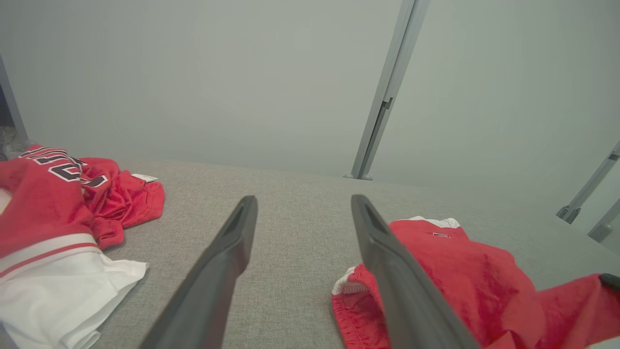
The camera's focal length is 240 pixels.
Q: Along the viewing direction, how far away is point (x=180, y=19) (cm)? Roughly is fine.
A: 54 cm
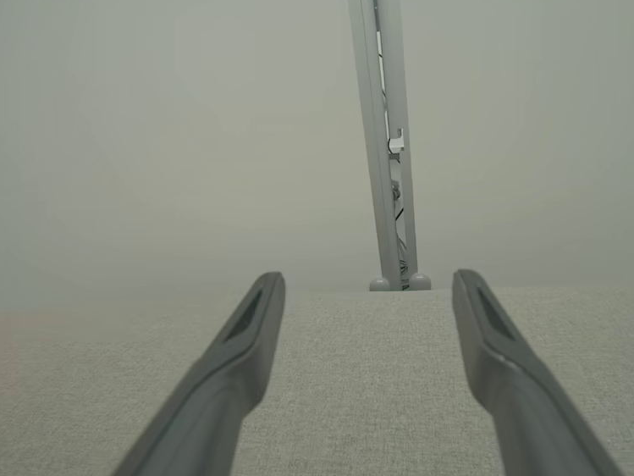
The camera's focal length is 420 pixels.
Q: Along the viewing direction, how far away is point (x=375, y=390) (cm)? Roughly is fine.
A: 30 cm
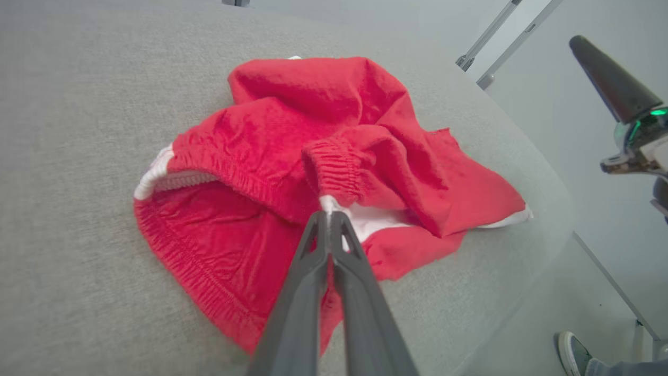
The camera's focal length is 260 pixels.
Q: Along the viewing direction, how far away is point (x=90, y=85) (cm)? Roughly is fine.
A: 18 cm
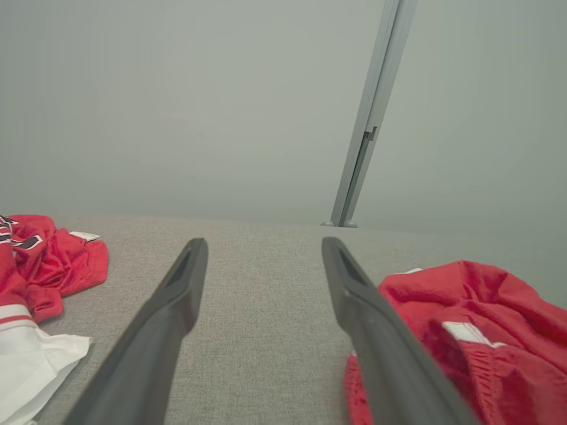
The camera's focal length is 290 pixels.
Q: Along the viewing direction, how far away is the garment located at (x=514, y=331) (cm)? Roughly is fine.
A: 24 cm
